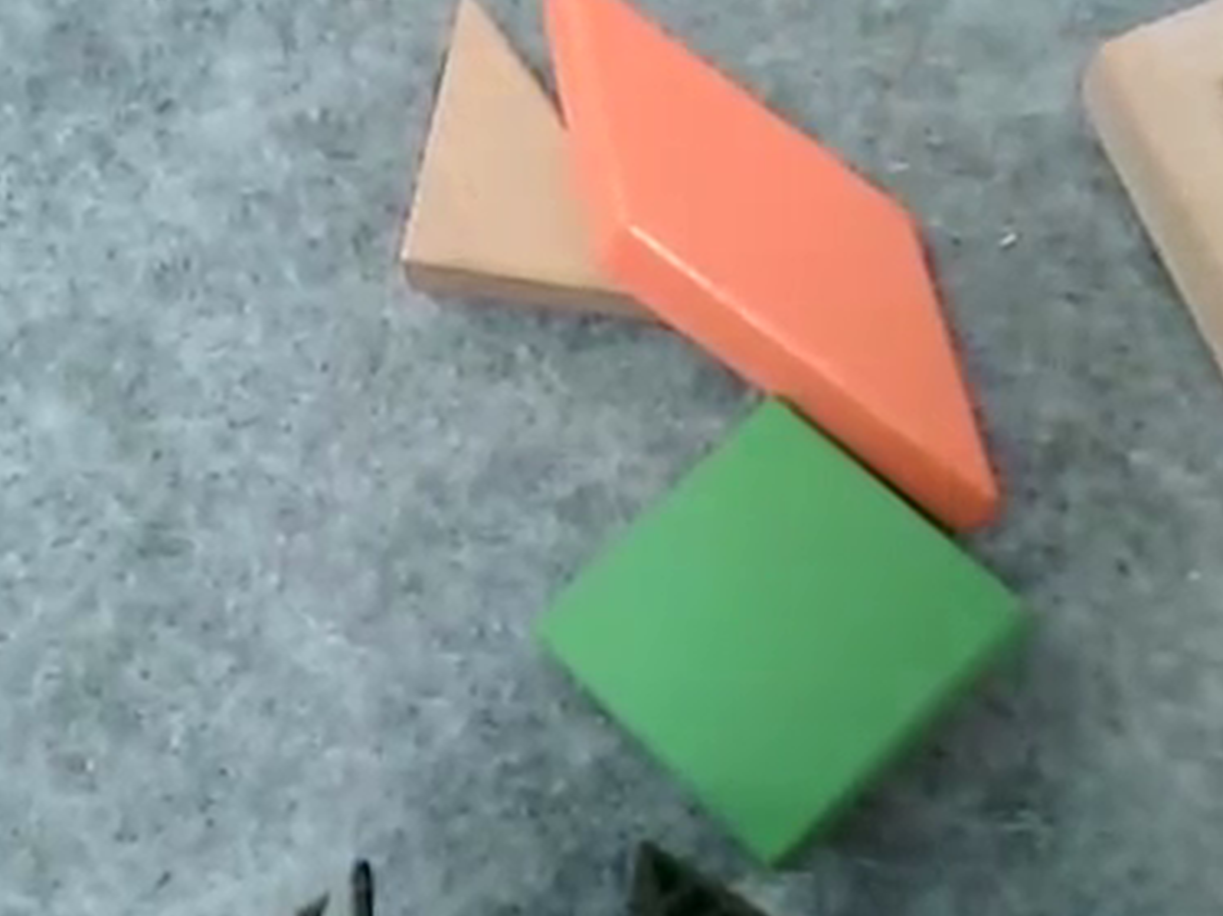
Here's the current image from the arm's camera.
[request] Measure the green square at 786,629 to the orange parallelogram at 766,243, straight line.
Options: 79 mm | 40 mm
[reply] 40 mm
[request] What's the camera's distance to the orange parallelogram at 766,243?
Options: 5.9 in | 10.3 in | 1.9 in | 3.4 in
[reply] 5.9 in
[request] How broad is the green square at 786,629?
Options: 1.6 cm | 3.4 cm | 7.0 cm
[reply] 3.4 cm
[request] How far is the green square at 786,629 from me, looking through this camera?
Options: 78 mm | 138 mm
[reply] 138 mm
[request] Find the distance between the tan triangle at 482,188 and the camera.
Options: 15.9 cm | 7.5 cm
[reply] 15.9 cm
